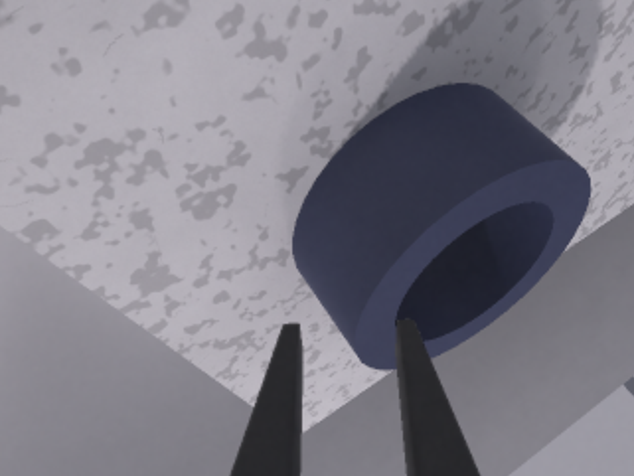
- Check if the spot at pixel (160,83) is closer to camera than the spot at pixel (350,443). True or false?
- true
- Check if the spot at pixel (587,24) is closer to camera than the spot at pixel (388,378). True or false?
- true
- Check if the spot at pixel (40,293) is closer to camera than the spot at pixel (392,413). True or false?
- true
- Looking at this photo, what's the depth of the spot at pixel (348,62)? Answer in a sentence.
- The spot at pixel (348,62) appears at a camera distance of 191 millimetres.
- what is distance between the spot at pixel (392,413) and the spot at pixel (348,62)
Answer in a sentence.
- Going straight from the spot at pixel (392,413) to the spot at pixel (348,62) covers 333 millimetres.
- How distant is the spot at pixel (388,378) from the spot at pixel (40,293)? Answer in a sentence.
- Measured in 3D, the distance from the spot at pixel (40,293) to the spot at pixel (388,378) is 260 millimetres.
- Distance, the spot at pixel (587,24) to the spot at pixel (350,443)? Answer in a sentence.
- Measured in 3D, the distance from the spot at pixel (587,24) to the spot at pixel (350,443) is 337 millimetres.
